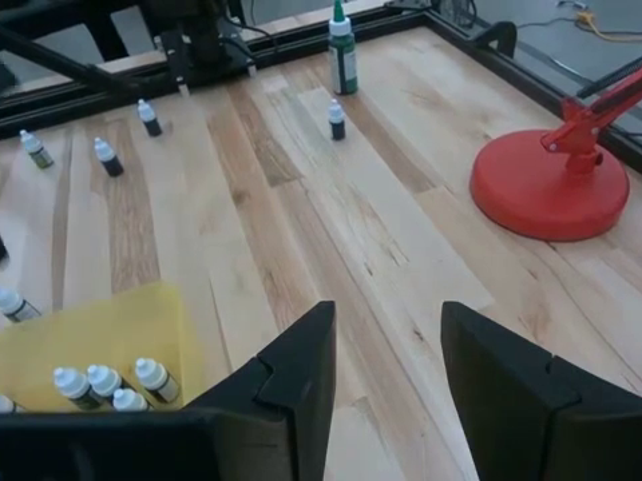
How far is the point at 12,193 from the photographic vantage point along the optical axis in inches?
21.64

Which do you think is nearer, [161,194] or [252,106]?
[161,194]

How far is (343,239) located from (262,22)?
0.592m

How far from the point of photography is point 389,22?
0.731 metres

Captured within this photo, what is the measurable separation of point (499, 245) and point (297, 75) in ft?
1.403

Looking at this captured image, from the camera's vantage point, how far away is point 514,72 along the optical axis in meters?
0.573

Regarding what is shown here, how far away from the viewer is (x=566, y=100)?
375 mm

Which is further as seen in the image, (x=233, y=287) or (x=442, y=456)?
(x=233, y=287)

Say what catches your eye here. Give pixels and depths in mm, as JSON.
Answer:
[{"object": "table", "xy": [420, 247], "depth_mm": 404}]

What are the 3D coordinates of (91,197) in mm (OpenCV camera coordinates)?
(-267, -51, 523)

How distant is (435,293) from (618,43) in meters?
2.903

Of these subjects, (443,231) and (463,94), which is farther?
(463,94)

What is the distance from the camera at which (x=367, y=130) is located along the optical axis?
54.6 cm

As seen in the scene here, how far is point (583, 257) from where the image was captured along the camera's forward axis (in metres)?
0.371

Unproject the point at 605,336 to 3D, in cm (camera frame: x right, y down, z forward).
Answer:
(21.9, 7.4, 31.9)

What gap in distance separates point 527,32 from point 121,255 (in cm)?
298.1

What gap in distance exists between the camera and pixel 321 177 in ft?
1.623

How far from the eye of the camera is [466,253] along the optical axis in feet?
1.289
